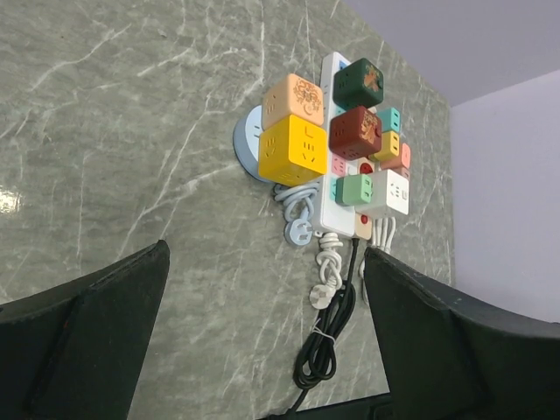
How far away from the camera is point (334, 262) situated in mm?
492

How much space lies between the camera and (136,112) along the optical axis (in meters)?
0.359

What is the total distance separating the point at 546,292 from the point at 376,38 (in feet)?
2.113

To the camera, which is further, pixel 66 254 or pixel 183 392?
pixel 183 392

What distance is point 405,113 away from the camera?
758 mm

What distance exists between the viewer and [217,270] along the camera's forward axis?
1.313 feet

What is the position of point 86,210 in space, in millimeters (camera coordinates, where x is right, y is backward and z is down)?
(-179, -317, -2)

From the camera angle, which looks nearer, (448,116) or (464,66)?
(464,66)

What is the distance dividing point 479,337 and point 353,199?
0.430m

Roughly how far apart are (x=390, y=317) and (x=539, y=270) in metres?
0.813

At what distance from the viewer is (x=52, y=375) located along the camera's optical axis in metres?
0.074

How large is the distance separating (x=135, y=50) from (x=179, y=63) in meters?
0.051

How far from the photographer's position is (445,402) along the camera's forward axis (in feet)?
0.255

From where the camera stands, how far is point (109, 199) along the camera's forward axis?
33.2 cm

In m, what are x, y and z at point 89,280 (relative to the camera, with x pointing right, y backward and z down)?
(-0.055, -0.100, 0.020)

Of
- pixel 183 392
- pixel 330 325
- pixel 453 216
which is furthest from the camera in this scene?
pixel 453 216

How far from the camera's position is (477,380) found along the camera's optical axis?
64 mm

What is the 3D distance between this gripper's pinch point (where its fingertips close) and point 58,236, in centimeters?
24.1

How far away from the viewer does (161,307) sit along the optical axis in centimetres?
35.2

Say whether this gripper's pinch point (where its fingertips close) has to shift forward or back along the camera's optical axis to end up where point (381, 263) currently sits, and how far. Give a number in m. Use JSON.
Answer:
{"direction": "back", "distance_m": 0.025}

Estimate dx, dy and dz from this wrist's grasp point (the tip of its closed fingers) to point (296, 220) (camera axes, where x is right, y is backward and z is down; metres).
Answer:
(0.029, -0.315, -0.006)

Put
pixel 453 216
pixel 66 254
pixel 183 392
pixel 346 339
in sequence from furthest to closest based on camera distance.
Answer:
pixel 453 216 > pixel 346 339 > pixel 183 392 > pixel 66 254

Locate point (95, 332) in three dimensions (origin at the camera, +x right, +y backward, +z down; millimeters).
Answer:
(-49, -92, 32)

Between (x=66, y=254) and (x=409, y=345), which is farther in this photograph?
(x=66, y=254)

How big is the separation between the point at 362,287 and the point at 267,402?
0.244 metres

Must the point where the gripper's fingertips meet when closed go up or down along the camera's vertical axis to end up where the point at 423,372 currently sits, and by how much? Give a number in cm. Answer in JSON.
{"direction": "down", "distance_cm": 2.4}

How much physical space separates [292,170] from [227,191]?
0.293ft
